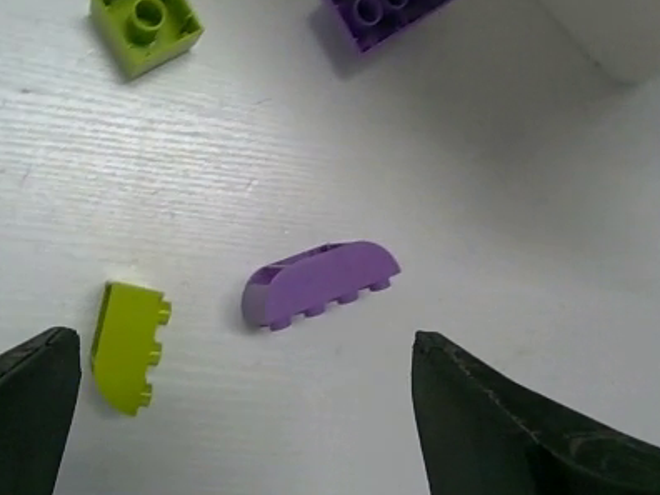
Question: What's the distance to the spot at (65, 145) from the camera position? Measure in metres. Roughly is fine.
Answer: about 0.26 metres

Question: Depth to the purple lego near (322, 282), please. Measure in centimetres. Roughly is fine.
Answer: about 27 centimetres

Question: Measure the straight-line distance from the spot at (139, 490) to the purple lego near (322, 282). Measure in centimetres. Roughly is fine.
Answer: about 12 centimetres

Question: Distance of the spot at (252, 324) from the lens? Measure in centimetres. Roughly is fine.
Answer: about 28 centimetres

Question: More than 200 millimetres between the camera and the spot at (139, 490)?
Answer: yes

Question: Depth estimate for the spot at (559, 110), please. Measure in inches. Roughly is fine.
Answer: about 14 inches

